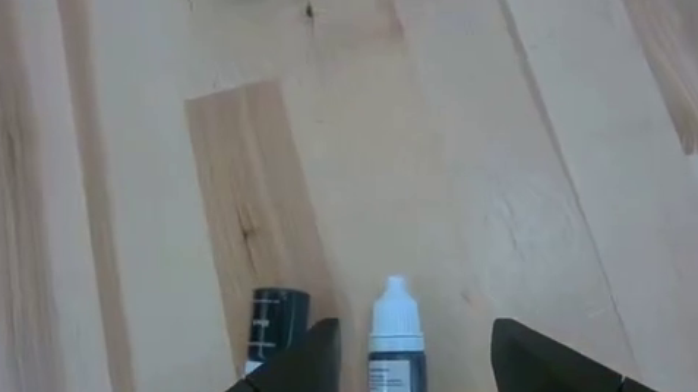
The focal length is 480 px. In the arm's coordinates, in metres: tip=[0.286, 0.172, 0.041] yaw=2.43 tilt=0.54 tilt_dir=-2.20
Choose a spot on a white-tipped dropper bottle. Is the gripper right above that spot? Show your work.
White-tipped dropper bottle: at (395, 375)
Spot straight below the gripper: (411, 337)
Gap right in the picture ≈ -0.005 m
Gap up in the picture ≈ -0.011 m
Picture right, in the arm's axes = (cos(yaw), sin(yaw)) = (cos(2.43), sin(2.43)) = (-0.757, 0.653)
Picture up, in the arm's axes = (-sin(yaw), cos(yaw)) = (-0.653, -0.757)
Move = gap right * picture right + gap up * picture up = -0.005 * (-0.757, 0.653) + (-0.011) * (-0.653, -0.757) = (0.011, 0.005) m
Goal = tip + move = (0.286, 0.172) + (0.011, 0.005) = (0.297, 0.177) m
Length of the move = sqrt(0.011^2 + 0.005^2) = 0.012 m
Lined up (within 0.02 m)? 0.012 < 0.02, so yes
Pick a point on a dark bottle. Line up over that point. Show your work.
Dark bottle: at (277, 331)
Spot straight below the gripper: (411, 337)
Gap right in the picture ≈ -0.042 m
Gap up in the picture ≈ 0.002 m
Picture right, in the arm's axes = (cos(yaw), sin(yaw)) = (cos(2.43), sin(2.43)) = (-0.757, 0.653)
Picture up, in the arm's axes = (-sin(yaw), cos(yaw)) = (-0.653, -0.757)
Move = gap right * picture right + gap up * picture up = -0.042 * (-0.757, 0.653) + 0.002 * (-0.653, -0.757) = (0.030, -0.029) m
Goal = tip + move = (0.286, 0.172) + (0.030, -0.029) = (0.316, 0.143) m
Length of the move = sqrt(0.030^2 + (-0.029)^2) = 0.042 m
Lined up already (within 0.02 m)? 0.042 >= 0.02, so no
